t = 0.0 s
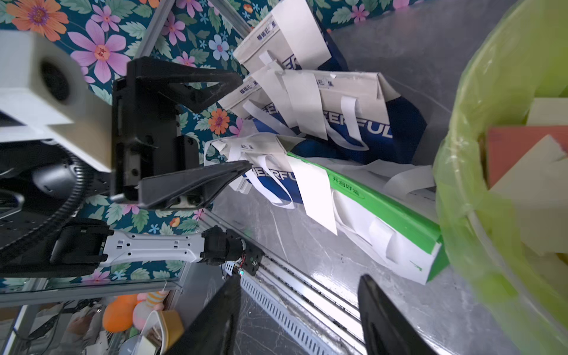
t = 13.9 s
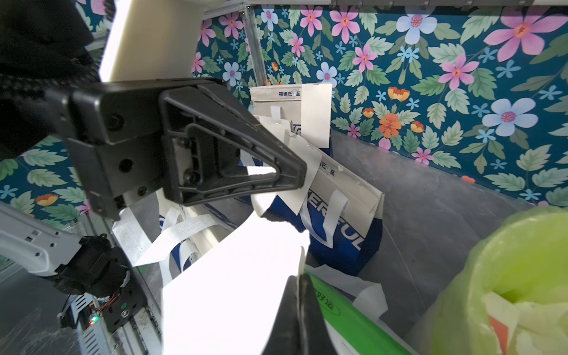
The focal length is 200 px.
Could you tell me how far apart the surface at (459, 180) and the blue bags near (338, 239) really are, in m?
Approx. 0.477 meters.
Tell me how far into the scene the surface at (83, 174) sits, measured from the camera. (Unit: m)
Approx. 0.096 meters.
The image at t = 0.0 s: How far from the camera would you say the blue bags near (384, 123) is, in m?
Approx. 0.289 meters.
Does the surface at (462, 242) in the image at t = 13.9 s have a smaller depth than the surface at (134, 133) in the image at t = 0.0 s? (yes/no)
No.
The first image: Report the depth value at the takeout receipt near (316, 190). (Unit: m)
Approx. 0.282 meters.
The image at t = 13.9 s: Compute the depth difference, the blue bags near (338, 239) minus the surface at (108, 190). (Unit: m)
Approx. 0.237 meters.
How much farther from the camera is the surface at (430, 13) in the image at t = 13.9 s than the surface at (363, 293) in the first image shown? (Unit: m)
0.364 meters.
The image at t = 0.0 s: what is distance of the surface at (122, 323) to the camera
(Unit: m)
Approx. 0.809 meters.
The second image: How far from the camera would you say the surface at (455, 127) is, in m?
Approx. 0.537 meters.
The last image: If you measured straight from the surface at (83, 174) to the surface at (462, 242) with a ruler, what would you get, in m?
Approx. 0.620 meters.
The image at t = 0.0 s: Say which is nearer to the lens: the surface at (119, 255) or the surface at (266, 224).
The surface at (119, 255).
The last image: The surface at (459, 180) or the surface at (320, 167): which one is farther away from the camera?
The surface at (459, 180).
